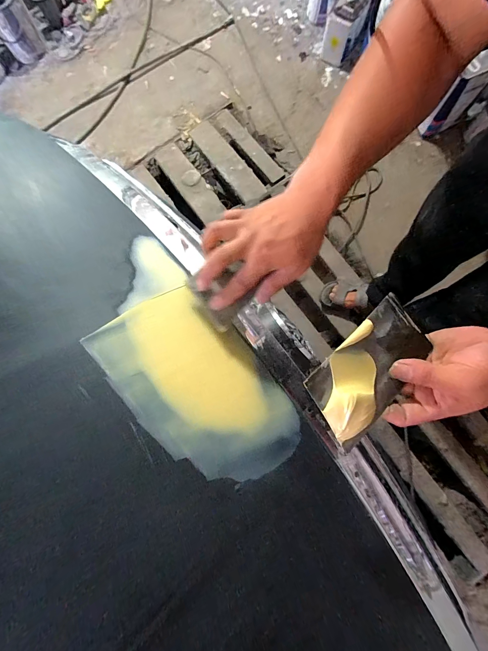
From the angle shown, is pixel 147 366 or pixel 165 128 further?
pixel 165 128

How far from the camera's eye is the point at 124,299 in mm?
344

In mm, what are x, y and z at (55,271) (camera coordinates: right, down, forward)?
(-208, -59, 335)

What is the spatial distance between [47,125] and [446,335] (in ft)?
5.51

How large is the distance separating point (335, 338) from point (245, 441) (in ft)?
3.25

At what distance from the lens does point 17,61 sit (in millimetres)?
1416

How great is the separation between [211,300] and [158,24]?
1746 millimetres

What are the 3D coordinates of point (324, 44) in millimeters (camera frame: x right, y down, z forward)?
(340, -1181, 1283)

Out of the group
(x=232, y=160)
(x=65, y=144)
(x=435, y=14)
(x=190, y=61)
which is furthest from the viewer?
(x=190, y=61)

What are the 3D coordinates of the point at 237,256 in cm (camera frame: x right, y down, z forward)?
(-0.6, -7.2, 31.9)

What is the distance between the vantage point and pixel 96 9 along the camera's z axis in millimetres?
1418

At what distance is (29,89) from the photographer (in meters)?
1.35

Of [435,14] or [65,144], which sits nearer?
[435,14]

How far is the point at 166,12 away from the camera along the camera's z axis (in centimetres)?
141.3

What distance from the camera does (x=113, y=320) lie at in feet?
1.08

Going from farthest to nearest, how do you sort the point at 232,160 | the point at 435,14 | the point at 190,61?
the point at 190,61, the point at 232,160, the point at 435,14

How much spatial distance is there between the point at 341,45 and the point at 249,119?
1.606 ft

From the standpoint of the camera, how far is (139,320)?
33.5cm

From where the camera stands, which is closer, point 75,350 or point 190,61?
point 75,350

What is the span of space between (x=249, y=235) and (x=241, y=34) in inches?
63.26

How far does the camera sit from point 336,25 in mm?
1238

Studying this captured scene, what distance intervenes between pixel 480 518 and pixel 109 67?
2312 millimetres

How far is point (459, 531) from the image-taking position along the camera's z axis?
1025mm
